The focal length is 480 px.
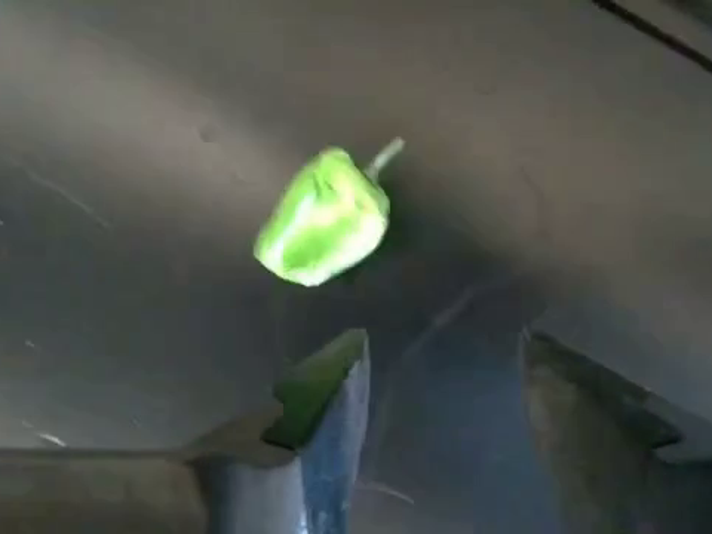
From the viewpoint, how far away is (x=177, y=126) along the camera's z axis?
0.461 feet

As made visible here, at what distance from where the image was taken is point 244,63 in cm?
13.6

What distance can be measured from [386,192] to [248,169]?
0.129 feet

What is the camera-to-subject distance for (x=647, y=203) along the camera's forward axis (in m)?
0.127

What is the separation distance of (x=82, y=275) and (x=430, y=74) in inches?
4.55

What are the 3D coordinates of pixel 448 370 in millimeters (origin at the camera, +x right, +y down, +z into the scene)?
(27, 30, 138)

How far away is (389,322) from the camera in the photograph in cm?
13.8

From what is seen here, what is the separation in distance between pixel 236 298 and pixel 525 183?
0.291ft

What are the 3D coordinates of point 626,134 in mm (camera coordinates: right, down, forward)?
(74, -37, 125)

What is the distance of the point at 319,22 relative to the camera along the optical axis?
13.3 cm

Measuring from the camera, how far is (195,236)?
0.143 m

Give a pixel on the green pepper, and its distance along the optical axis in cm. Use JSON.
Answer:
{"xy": [322, 218], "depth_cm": 11.9}

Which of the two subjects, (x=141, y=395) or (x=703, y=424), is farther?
(x=141, y=395)

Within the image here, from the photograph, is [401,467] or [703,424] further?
[401,467]

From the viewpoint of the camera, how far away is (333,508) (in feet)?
0.242

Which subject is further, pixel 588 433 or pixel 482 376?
pixel 482 376

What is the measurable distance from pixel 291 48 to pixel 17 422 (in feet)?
0.455

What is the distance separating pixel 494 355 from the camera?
5.34 inches
